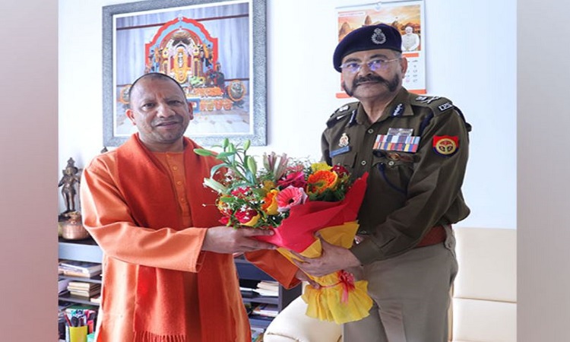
How long is the eyeglasses physically?
[a] 0.28m
[b] 0.14m
b
How long is the flower bouquet near (295, 216) physically?
[a] 0.47m
[b] 0.25m
a
